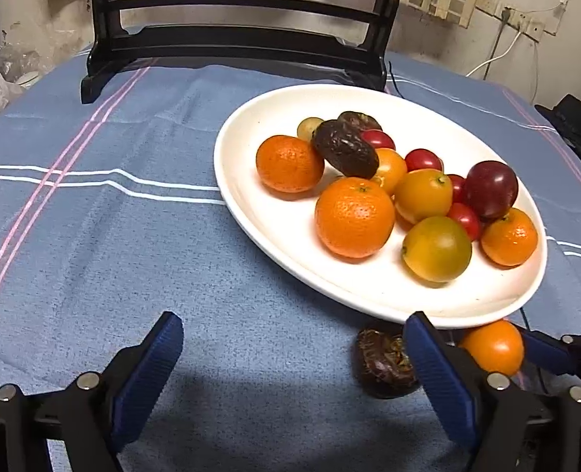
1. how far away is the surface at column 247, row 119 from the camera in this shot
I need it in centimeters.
Around 23.2 centimeters.
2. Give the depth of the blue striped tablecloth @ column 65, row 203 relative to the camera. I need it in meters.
0.181 meters.
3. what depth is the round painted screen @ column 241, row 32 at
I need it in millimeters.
The camera is 320 millimeters from the round painted screen @ column 241, row 32.
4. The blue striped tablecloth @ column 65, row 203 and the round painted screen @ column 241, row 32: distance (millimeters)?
roughly 278 millimeters
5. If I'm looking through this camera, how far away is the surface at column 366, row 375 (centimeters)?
13.0 centimeters, roughly.
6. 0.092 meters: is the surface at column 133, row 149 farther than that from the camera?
yep
